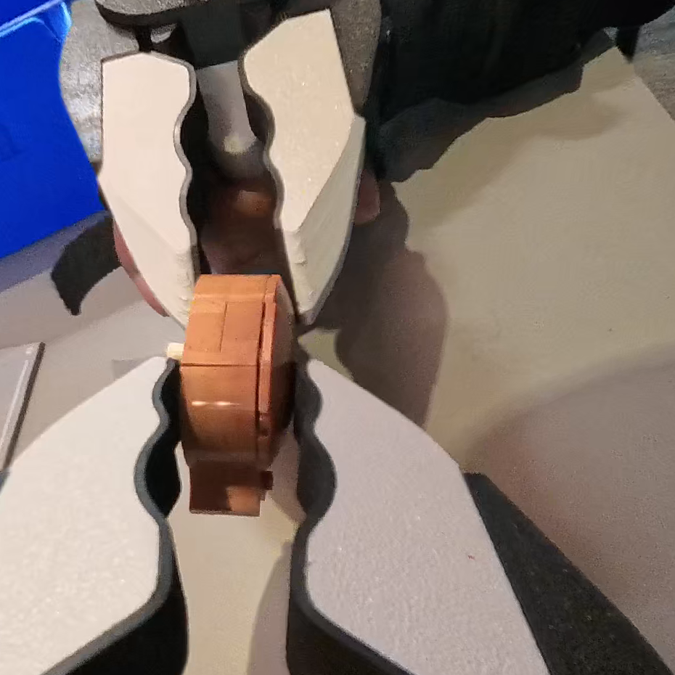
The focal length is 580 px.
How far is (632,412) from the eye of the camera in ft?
0.682

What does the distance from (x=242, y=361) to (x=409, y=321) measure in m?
0.138

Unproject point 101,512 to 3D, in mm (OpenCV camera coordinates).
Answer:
(-34, 26, 77)

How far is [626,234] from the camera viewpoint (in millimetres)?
260

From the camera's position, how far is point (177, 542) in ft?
0.643

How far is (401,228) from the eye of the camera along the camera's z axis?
0.286 meters

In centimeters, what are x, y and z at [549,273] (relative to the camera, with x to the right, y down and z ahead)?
(7.9, -2.1, 25.3)

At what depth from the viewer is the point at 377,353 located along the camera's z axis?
0.240 metres

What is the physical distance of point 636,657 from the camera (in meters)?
0.068

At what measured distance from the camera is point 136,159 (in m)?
0.160

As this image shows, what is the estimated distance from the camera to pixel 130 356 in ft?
0.854

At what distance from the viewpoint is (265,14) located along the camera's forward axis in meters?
0.187

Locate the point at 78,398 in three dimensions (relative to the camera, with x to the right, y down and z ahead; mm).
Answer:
(-119, 28, 249)
